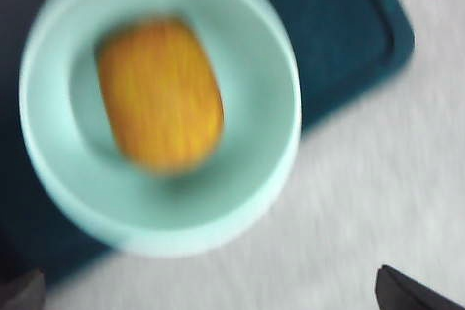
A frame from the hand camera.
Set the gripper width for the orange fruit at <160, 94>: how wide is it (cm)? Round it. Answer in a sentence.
The width of the orange fruit at <160, 94> is 5 cm.
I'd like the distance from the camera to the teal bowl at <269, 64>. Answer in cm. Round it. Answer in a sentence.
From the lens, the teal bowl at <269, 64> is about 22 cm away.
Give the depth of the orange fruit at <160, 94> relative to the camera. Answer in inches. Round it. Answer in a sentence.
The distance between the lens and the orange fruit at <160, 94> is 8 in.
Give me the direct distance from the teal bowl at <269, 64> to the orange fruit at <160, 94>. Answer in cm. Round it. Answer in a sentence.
From the teal bowl at <269, 64> to the orange fruit at <160, 94> it is 5 cm.
